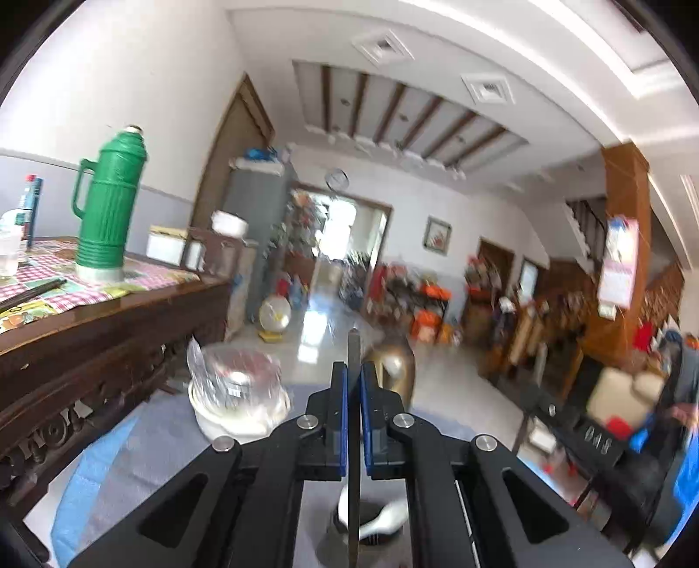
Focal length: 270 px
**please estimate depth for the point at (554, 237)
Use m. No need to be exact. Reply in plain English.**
The point at (554, 237) appears at a camera distance of 4.22 metres.

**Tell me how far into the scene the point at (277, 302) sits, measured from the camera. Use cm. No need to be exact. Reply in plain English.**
Along the camera's viewing axis, the point at (277, 302) is 251 centimetres out.

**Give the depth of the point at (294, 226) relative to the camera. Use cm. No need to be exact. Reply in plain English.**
The estimated depth of the point at (294, 226) from the camera is 448 centimetres.

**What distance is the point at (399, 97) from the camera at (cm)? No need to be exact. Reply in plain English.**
The point at (399, 97) appears at a camera distance of 222 centimetres.

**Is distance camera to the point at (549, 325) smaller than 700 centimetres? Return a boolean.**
True

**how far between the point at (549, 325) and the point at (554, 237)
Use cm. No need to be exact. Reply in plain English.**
The point at (549, 325) and the point at (554, 237) sit about 270 centimetres from each other.

